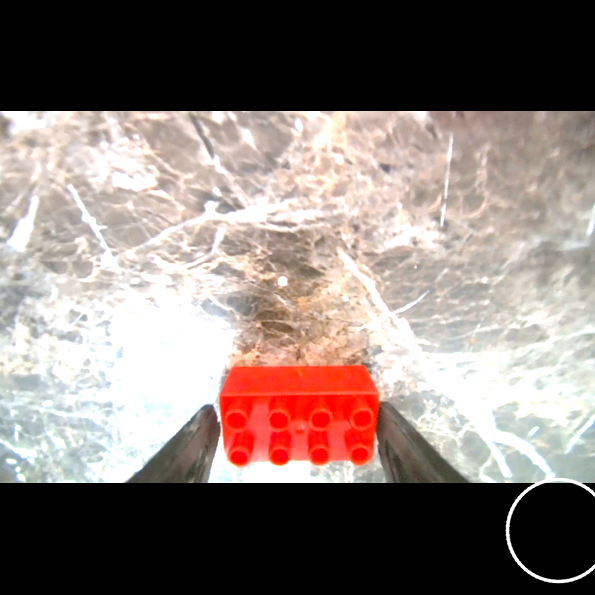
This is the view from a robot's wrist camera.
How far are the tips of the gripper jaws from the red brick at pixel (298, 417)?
12 mm
